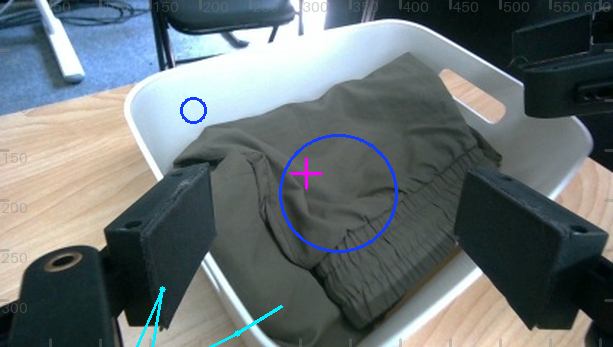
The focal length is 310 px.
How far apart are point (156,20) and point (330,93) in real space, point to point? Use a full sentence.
As the crow flies, point (156,20) to point (330,93) is 74.9 cm.
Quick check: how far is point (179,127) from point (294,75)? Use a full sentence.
Measured point to point, point (179,127) and point (294,75) are 10.5 cm apart.
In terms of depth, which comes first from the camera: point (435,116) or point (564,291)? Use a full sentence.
Between point (435,116) and point (564,291), the one more in the foreground is point (564,291).
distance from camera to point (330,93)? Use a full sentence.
Point (330,93) has a depth from the camera of 29.5 cm.
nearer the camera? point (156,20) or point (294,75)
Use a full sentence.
Between point (294,75) and point (156,20), the nearer to the camera turns out to be point (294,75).
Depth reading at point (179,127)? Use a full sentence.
The distance between the lens and point (179,127) is 22.5 cm.
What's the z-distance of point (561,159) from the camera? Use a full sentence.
The estimated depth of point (561,159) from the camera is 22.8 cm.
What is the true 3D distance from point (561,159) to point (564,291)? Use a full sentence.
A straight line from point (561,159) to point (564,291) would be 21.2 cm long.
